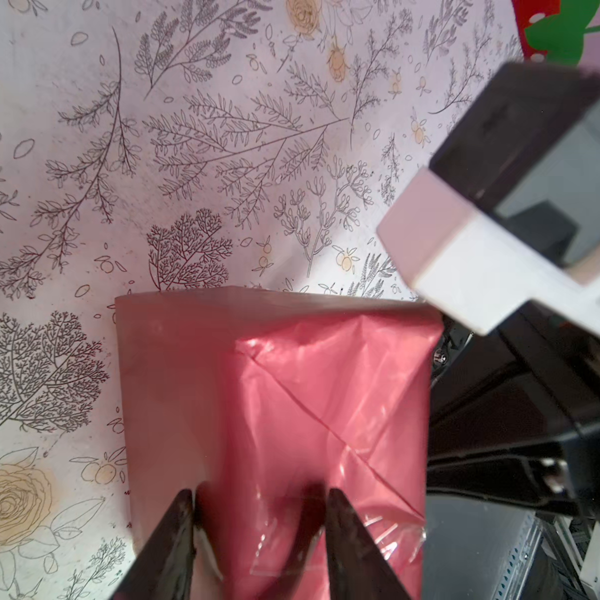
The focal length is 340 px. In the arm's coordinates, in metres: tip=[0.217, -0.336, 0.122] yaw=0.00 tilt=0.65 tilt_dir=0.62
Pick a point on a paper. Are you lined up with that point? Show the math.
Paper: pixel (289, 395)
Where the gripper would land if lowered vertically: (258, 509)
Offset right in the picture ≈ 0.002 m
Offset up in the picture ≈ 0.034 m
Picture right, in the arm's axes = (cos(yaw), sin(yaw)) = (cos(0.00), sin(0.00)) = (1.000, 0.000)
Picture up, in the arm's axes = (-sin(yaw), cos(yaw)) = (0.000, 1.000)
Move = offset right · picture right + offset up · picture up = 0.002 · (1.000, 0.000) + 0.034 · (0.000, 1.000) = (0.002, 0.034) m
Target = tip + move = (0.217, -0.336) + (0.002, 0.034) = (0.219, -0.302) m
Length of the move = √(0.002² + 0.034²) = 0.034 m
Lined up (within 0.02 m)? 0.034 ≥ 0.02, so no
